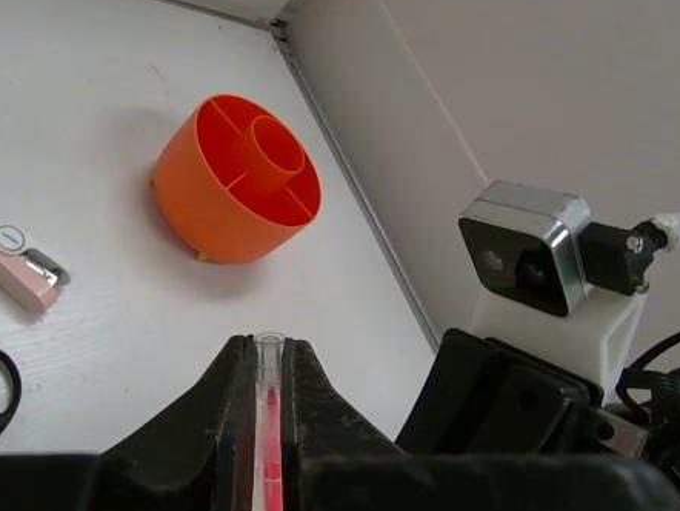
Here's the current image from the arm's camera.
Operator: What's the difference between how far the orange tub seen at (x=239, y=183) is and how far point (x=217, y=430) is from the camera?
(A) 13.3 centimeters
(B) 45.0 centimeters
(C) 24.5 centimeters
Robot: B
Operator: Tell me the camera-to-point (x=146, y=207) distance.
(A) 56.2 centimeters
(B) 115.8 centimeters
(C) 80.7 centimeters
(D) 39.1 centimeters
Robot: A
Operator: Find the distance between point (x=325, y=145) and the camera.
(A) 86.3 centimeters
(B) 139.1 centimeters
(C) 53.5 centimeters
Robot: A
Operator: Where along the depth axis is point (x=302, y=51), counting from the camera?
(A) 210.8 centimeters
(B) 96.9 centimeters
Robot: B
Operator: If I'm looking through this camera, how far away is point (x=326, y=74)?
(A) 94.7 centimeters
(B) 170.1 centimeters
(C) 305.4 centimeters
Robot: A
